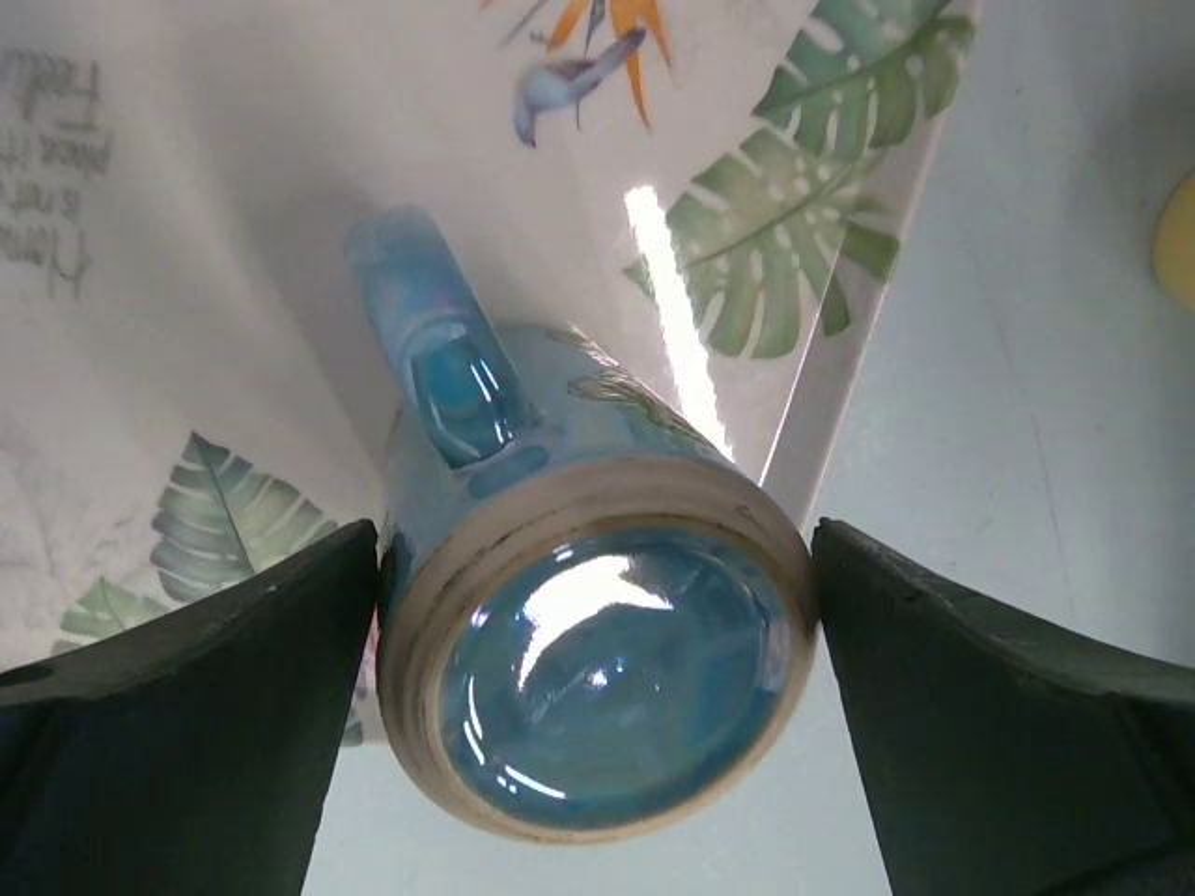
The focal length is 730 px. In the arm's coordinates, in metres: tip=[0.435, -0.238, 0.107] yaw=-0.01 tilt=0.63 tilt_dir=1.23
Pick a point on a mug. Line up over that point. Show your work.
Mug: at (594, 652)
Going straight down, the gripper lands at: (594, 539)
Error right in the image: about -0.006 m
Error up in the image: about -0.009 m
Image right, in the arm's axes = (cos(yaw), sin(yaw)) = (cos(-0.01), sin(-0.01)) = (1.000, -0.010)
Image up, in the arm's axes = (-sin(yaw), cos(yaw)) = (0.010, 1.000)
Move = error right * image right + error up * image up = -0.006 * (1.000, -0.010) + (-0.009) * (0.010, 1.000) = (-0.006, -0.009) m
Target = tip + move = (0.435, -0.238) + (-0.006, -0.009) = (0.429, -0.247) m
Distance to move = sqrt((-0.006)^2 + (-0.009)^2) = 0.011 m
Lined up before the move (within 0.02 m)? 0.011 < 0.02, so yes
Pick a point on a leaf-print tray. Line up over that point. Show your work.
Leaf-print tray: at (678, 182)
Going straight down, the gripper lands at: (594, 539)
Error right in the image: about 0.045 m
Error up in the image: about 0.073 m
Image right, in the arm's axes = (cos(yaw), sin(yaw)) = (cos(-0.01), sin(-0.01)) = (1.000, -0.010)
Image up, in the arm's axes = (-sin(yaw), cos(yaw)) = (0.010, 1.000)
Move = error right * image right + error up * image up = 0.045 * (1.000, -0.010) + 0.073 * (0.010, 1.000) = (0.046, 0.073) m
Target = tip + move = (0.435, -0.238) + (0.046, 0.073) = (0.481, -0.165) m
Distance to move = sqrt(0.046^2 + 0.073^2) = 0.086 m
Lined up before the move (within 0.02 m)? 0.086 >= 0.02, so no
